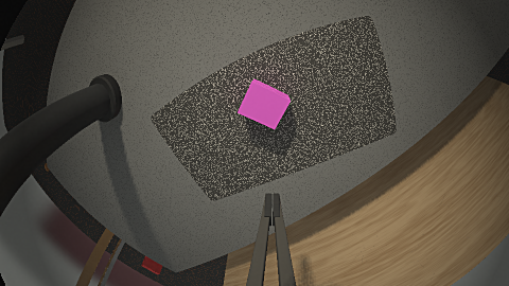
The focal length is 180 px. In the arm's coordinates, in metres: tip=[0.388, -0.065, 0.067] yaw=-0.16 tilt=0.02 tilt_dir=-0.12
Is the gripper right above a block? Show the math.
Block: at (264, 104)
Spot straight below the gripper: (271, 133)
Gap right in the image ≈ -0.009 m
Gap up in the image ≈ 0.055 m
Image right, in the arm's axes = (cos(yaw), sin(yaw)) = (cos(-0.16), sin(-0.16)) = (0.987, -0.159)
Image up, in the arm's axes = (-sin(yaw), cos(yaw)) = (0.159, 0.987)
Move = gap right × image right + gap up × image up = -0.009 × (0.987, -0.159) + 0.055 × (0.159, 0.987) = (0.000, 0.056) m
Goal = tip + move = (0.388, -0.065) + (0.000, 0.056) = (0.388, -0.009) m
Distance to move = √(0.000² + 0.056²) = 0.056 m
Lined up (within 0.02 m)? 0.056 ≥ 0.02, so no
